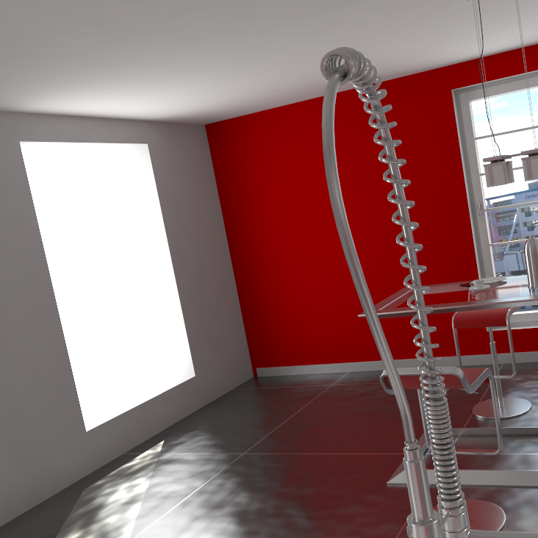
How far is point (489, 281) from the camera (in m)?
3.957
